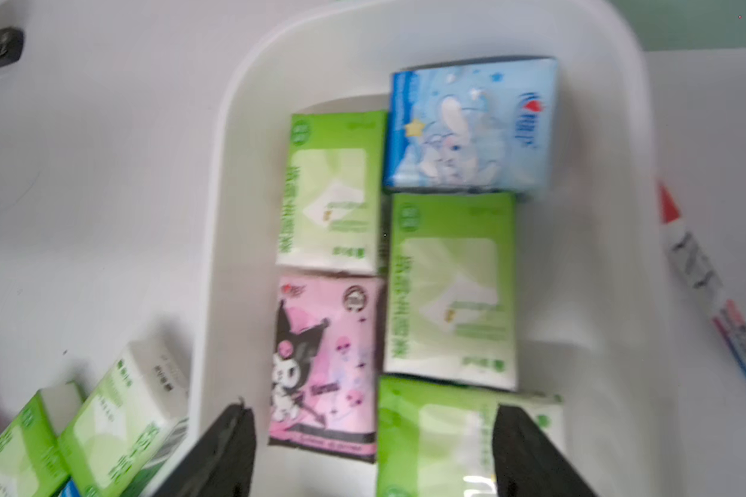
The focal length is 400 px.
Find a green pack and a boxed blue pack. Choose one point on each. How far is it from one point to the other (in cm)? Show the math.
Green pack: pixel (451, 339), depth ≈ 15.9 cm
Boxed blue pack: pixel (471, 114), depth ≈ 17.1 cm
Gap across the image ≈ 8.6 cm
Depth gap = 17.1 − 15.9 = 1.2 cm
Distance = √(gap across the image² + depth gap²) = √(8.6² + 1.2²) = 8.7 cm
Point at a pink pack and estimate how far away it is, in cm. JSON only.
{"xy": [323, 418], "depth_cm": 17.3}
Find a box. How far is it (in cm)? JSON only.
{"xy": [20, 471], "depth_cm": 23.1}
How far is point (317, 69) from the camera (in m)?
0.20
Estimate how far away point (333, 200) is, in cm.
18.6
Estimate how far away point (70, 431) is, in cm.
22.3
